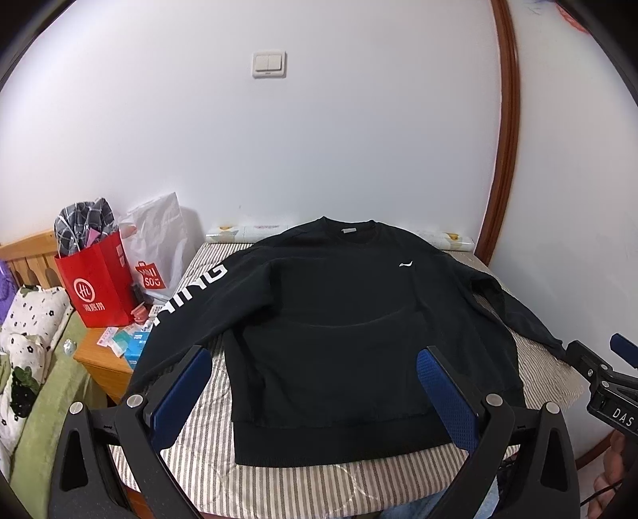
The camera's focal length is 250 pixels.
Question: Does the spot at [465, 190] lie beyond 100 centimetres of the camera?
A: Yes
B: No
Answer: B

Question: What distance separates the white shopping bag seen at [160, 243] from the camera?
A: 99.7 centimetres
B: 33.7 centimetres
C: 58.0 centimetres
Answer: C

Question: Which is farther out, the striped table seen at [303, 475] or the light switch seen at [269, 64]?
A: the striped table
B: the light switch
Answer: B

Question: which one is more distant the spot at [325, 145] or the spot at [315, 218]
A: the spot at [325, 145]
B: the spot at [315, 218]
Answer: B

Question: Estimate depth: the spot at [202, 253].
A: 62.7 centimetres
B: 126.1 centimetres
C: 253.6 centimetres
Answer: A

